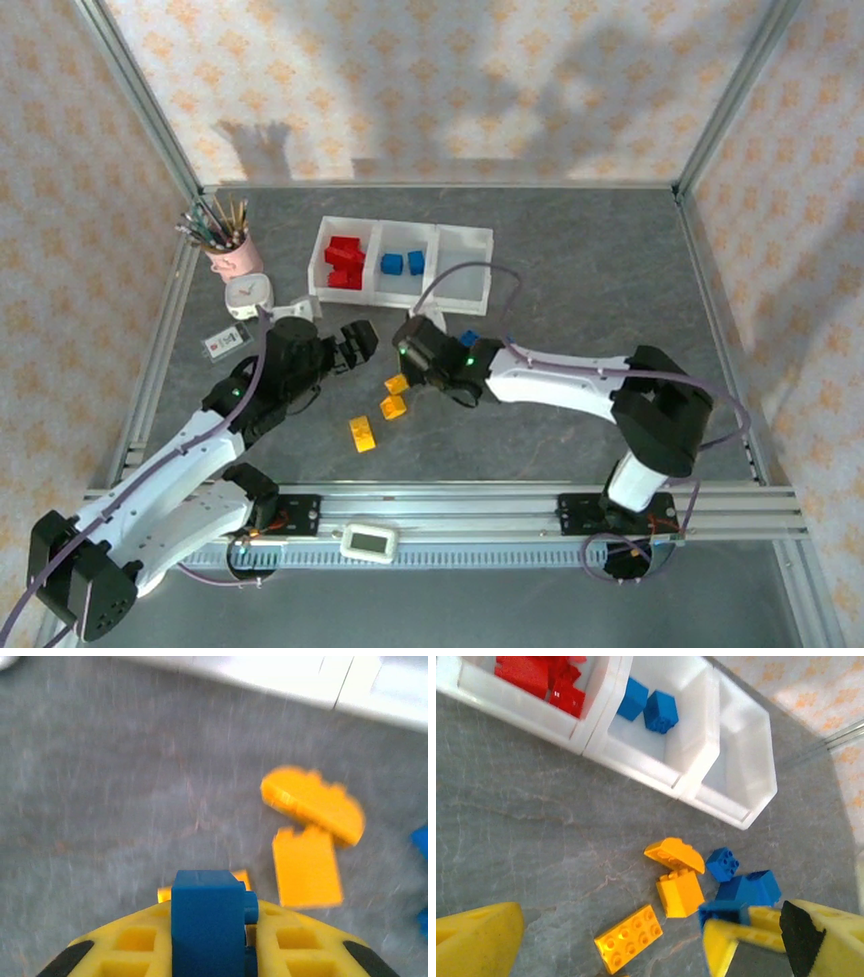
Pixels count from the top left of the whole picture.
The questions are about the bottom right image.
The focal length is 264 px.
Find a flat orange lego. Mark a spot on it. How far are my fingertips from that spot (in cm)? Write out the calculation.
Where the fingertips would meet: at (650, 914), depth ≈ 9.4 cm
Flat orange lego: at (629, 937), depth ≈ 24.0 cm
Forward = object depth - fingertip depth = 24.0 - 9.4 = 14.6 cm
Right of the fingertips ≈ -1.8 cm
Down from the fingertips ≈ 7.5 cm
Distance = √(forward² + right² + down²) = √(14.6² + (-1.8)² + 7.5²) = 16.5 cm
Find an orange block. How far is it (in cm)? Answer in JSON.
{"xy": [680, 893], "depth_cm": 26.3}
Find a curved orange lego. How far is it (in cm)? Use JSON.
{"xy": [675, 853], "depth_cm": 27.4}
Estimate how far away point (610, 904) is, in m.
0.252
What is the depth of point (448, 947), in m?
0.064
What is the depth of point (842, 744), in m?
0.770
